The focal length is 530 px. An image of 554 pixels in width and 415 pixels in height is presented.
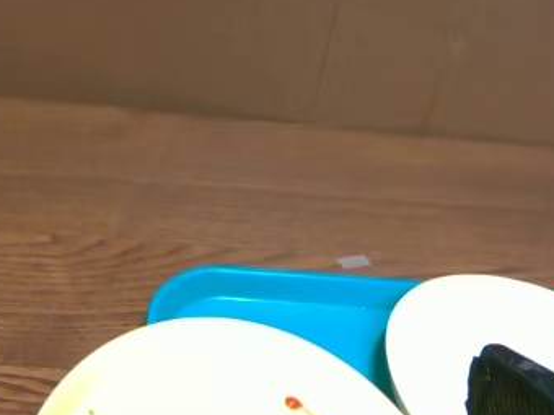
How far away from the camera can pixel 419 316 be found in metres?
0.346

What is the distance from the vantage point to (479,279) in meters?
0.382

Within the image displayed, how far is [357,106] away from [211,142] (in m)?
0.191

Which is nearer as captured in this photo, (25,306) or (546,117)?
(25,306)

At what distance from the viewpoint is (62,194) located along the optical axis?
0.425m

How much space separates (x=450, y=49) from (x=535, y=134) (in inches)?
6.79

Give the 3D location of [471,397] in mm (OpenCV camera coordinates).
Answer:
(35, 35, 103)

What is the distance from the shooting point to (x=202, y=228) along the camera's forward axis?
1.385ft

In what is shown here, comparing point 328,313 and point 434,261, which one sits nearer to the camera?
point 328,313

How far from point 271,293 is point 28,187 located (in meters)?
0.226

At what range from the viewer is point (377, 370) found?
1.098 ft

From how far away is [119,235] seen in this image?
39.6 centimetres

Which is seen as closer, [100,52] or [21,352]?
[21,352]

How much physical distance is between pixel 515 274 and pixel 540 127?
0.312 meters

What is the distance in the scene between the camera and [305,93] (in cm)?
62.0

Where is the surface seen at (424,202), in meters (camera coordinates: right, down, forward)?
(0.138, -0.005, 0.524)

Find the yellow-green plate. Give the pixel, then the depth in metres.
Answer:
(212, 399), 0.277 metres

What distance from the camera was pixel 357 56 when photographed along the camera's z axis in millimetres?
600
